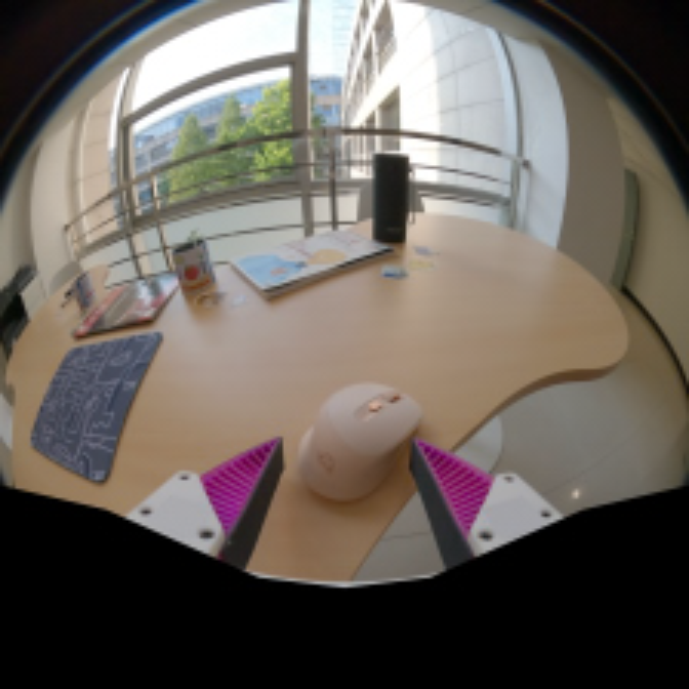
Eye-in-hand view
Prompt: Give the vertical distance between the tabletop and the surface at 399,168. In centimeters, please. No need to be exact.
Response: It's 18 cm up.

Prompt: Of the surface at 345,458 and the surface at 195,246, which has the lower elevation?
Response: The surface at 345,458 is lower.

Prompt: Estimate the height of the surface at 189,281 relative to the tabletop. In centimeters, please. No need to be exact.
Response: It's 3 cm up.

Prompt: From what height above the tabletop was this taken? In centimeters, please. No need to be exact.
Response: It's 20 cm up.

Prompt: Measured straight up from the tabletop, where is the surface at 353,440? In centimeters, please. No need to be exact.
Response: It's 4 cm up.

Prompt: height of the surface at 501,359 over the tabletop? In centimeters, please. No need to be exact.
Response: It's 0 cm up.

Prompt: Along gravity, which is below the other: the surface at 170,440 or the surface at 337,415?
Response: The surface at 170,440 is lower.

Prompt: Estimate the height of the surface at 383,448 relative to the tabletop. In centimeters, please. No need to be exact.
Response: Its height is 3 cm.

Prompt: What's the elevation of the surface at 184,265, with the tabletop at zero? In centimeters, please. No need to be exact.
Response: Its height is 6 cm.

